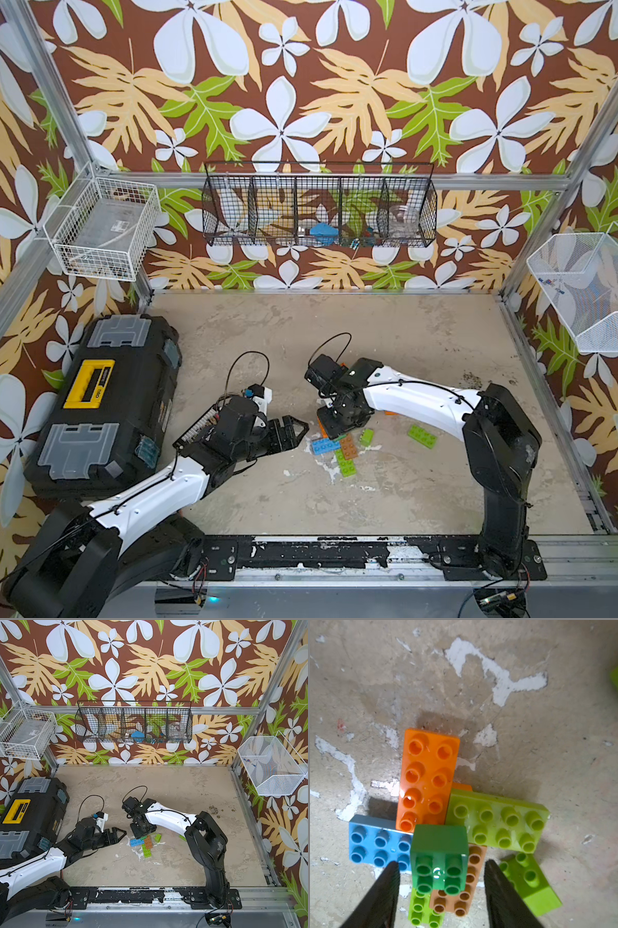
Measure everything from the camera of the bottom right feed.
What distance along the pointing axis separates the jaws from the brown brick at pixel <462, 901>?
Close to 1.7 cm.

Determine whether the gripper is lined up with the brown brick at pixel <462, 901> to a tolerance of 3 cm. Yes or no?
no

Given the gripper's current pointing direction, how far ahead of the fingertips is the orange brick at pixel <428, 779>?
Estimated 3.0 cm.

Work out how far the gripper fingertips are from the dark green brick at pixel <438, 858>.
It's 0.6 cm.

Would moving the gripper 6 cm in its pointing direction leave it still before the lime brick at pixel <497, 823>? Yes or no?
no

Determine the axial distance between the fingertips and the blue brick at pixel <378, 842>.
2.5 cm from the fingertips.

